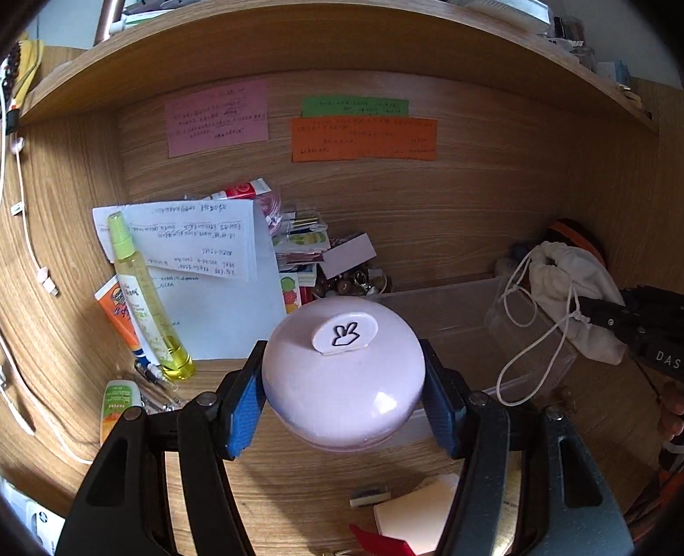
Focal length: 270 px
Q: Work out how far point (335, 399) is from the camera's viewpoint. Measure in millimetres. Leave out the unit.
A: 74
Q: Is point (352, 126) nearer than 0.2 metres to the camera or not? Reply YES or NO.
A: NO
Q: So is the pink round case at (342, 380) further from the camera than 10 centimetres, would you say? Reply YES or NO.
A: NO
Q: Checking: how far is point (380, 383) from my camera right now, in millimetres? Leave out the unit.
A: 79
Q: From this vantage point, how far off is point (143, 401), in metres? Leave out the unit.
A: 0.234
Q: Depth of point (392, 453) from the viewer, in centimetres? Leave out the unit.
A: 21.5
